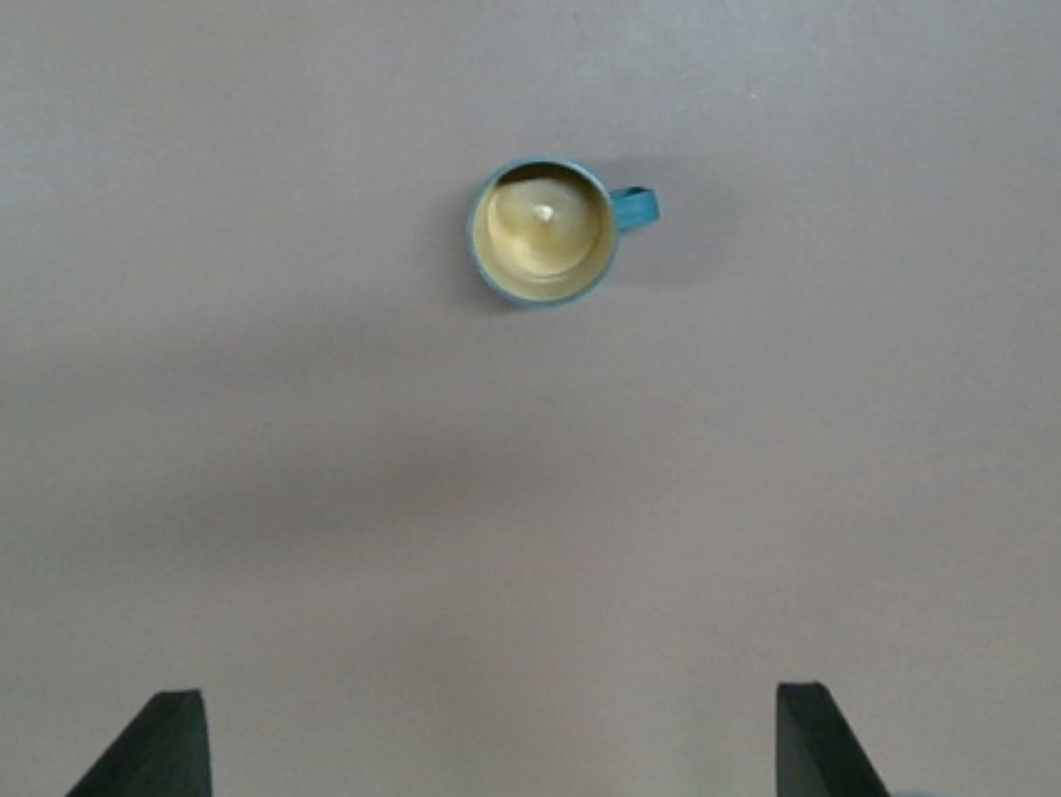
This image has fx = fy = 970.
open gripper how much for the cup at column 544, row 232 (cm)? -> 9.4cm.
